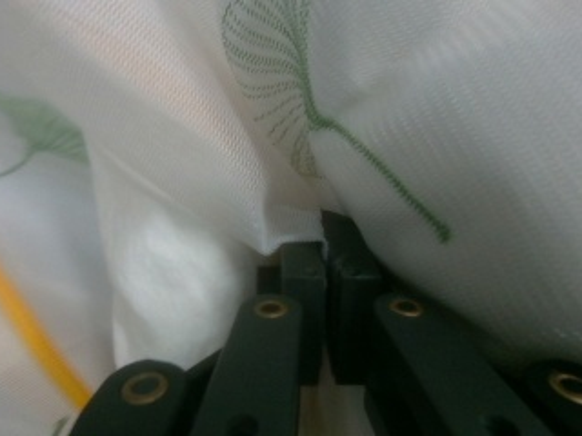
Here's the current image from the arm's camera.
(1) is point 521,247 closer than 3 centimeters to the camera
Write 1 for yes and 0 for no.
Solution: 0
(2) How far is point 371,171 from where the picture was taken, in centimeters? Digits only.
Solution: 7.7
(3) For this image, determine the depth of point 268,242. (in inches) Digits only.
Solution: 3.7
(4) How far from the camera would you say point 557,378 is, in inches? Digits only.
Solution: 2.3
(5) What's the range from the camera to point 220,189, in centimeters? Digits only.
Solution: 9.0
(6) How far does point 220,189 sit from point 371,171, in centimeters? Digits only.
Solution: 3.4
